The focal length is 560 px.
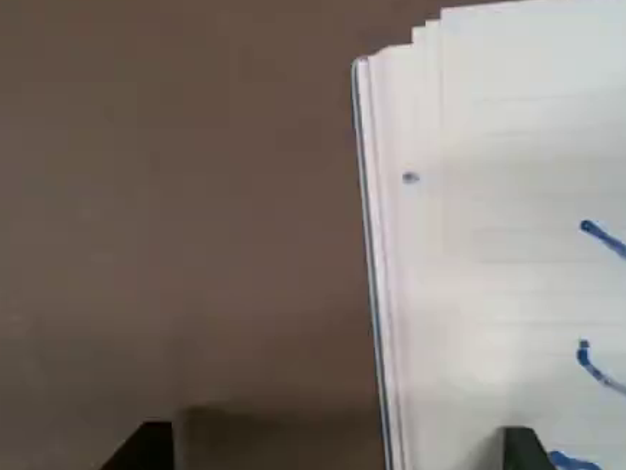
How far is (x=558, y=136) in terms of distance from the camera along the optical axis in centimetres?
13.2

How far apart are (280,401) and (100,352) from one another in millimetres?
53

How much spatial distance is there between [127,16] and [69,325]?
3.41 inches

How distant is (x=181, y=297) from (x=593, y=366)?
10.9 cm

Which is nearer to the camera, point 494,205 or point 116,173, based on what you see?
point 494,205

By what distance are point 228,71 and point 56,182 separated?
0.06 metres

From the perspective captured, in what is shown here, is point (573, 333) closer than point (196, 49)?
Yes

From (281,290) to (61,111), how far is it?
0.259 feet

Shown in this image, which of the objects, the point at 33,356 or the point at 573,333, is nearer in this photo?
the point at 573,333

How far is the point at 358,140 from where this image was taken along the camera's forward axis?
0.15m

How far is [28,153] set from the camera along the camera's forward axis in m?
0.16

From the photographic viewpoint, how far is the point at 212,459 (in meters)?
0.16

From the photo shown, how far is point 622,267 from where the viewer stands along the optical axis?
0.13 m

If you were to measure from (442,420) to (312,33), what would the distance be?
107 mm

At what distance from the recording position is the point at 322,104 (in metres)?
0.15

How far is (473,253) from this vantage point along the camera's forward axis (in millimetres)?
137

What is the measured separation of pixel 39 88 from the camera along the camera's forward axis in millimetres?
164

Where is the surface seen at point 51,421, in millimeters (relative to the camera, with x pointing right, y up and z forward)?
(-74, -53, 164)

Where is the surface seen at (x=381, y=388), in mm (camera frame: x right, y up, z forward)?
(18, -41, 146)

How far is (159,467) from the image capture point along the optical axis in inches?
5.34

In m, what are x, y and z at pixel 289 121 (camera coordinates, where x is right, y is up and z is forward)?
(-0.006, 0.030, 0.151)
